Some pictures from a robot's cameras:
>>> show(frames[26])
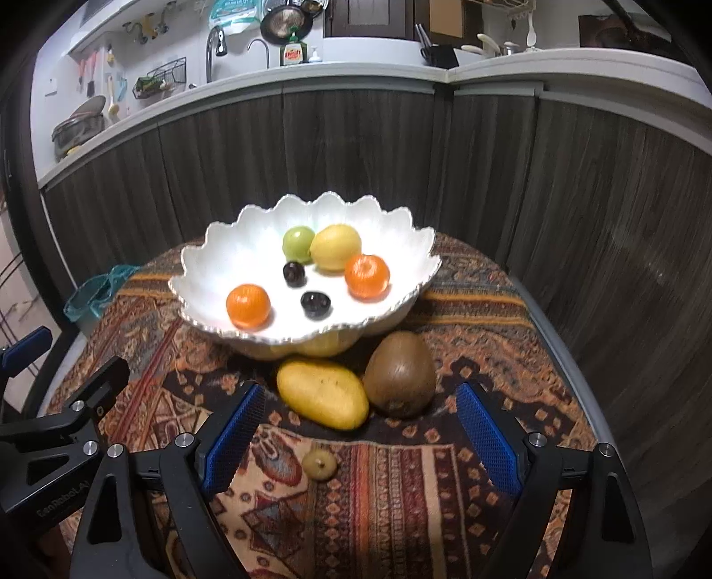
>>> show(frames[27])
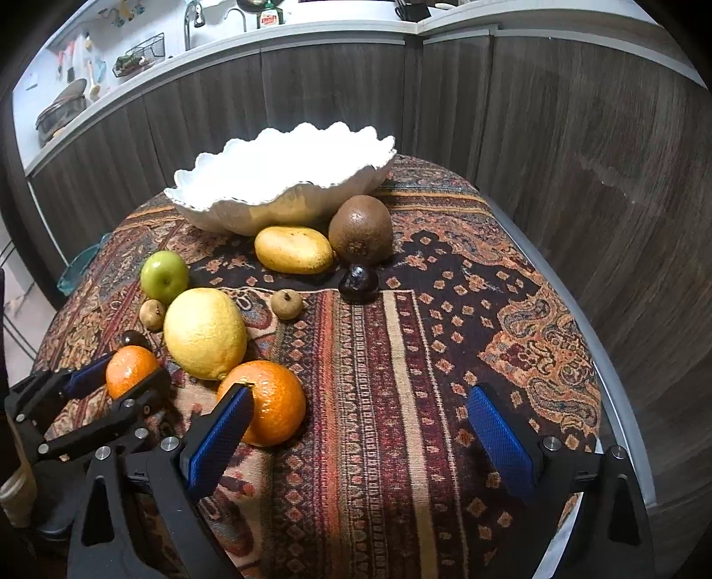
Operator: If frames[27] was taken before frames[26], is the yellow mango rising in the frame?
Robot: No
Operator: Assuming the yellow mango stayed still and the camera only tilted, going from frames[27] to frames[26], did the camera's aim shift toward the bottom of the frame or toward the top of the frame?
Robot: Toward the top of the frame
